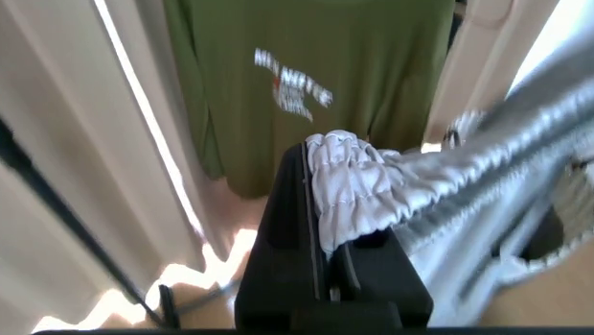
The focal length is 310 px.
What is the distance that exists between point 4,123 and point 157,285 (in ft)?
2.623

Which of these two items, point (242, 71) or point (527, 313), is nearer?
point (242, 71)

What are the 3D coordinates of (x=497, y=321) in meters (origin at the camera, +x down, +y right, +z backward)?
(0.475, 0.620, -0.979)

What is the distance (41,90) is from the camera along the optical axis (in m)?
0.528

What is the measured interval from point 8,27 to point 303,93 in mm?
451

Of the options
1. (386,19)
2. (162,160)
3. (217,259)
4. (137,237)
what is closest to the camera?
(386,19)

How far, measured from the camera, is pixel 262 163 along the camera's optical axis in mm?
669

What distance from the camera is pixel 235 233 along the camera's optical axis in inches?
41.97

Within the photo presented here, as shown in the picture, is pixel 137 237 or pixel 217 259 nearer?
pixel 137 237

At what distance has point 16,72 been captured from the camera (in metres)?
0.490

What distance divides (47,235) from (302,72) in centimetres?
71.6

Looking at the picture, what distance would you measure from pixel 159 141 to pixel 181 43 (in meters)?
0.218

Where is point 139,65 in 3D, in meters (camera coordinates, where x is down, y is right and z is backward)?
(-0.176, -0.272, -0.532)

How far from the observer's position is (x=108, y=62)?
1.711 ft

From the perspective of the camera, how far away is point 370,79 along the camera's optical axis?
0.405 m

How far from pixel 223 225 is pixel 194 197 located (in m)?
0.193

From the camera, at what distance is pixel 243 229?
1084 millimetres

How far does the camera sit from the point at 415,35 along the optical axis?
0.343m

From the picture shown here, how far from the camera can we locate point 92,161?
66.3cm

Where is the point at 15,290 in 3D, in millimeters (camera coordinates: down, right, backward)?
(306, -699, -762)

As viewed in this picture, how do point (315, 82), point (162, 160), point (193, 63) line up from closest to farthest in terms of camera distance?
point (315, 82)
point (193, 63)
point (162, 160)

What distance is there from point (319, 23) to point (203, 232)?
718 millimetres

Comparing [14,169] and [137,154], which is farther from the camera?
[137,154]
